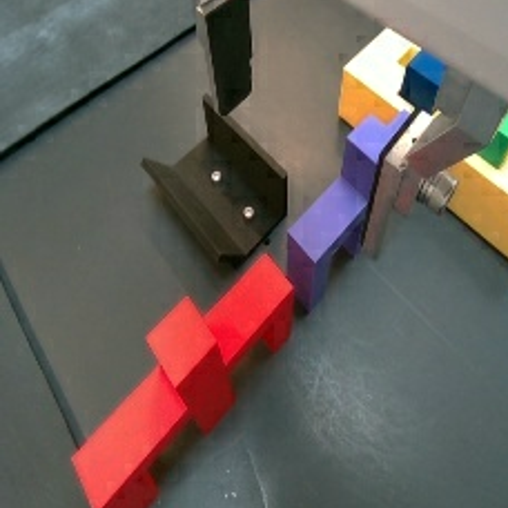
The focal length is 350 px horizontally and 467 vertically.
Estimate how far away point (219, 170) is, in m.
0.38
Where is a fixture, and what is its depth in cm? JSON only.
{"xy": [219, 188], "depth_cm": 36.5}
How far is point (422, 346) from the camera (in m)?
0.30
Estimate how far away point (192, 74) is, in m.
0.45
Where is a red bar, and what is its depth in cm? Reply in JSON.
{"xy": [192, 370], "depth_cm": 19.4}
